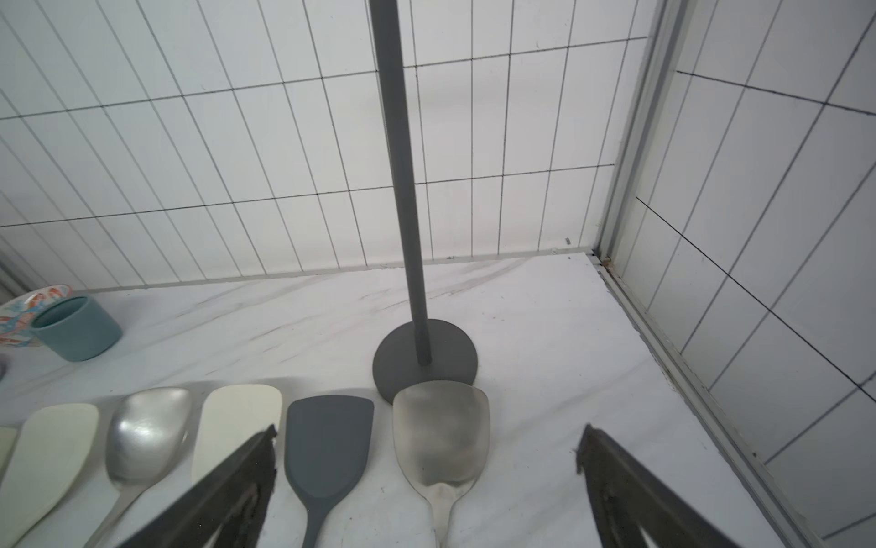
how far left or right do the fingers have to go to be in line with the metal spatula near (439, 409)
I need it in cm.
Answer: 1.3 cm right
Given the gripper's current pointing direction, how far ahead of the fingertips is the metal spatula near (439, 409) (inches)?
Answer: ~6.7 in
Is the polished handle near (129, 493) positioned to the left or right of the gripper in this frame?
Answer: Left
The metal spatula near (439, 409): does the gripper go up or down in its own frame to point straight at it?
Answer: Down
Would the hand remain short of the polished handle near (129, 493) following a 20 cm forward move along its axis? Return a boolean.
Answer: False
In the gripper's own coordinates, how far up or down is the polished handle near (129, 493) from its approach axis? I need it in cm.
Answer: 24.6 cm down
